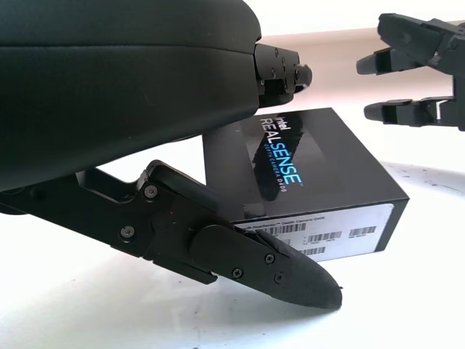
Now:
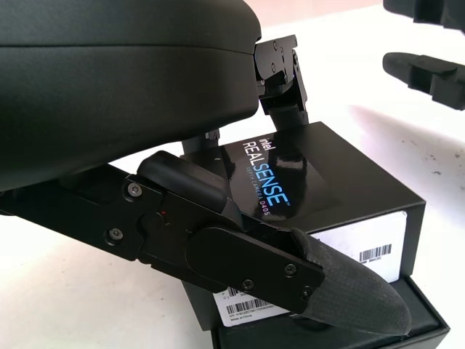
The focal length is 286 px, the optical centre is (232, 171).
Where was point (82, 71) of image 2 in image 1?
on the gripper
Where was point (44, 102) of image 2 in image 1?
on the gripper
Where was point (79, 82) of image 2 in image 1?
on the gripper
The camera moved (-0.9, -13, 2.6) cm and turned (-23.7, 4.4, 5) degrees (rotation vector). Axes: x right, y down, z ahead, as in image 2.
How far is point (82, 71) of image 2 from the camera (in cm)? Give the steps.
Match in image 1: it moves with the camera, so can't triangulate
Depth ≈ 4.8 cm
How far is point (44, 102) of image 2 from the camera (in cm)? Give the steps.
Match in image 1: it moves with the camera, so can't triangulate
Depth ≈ 4.6 cm
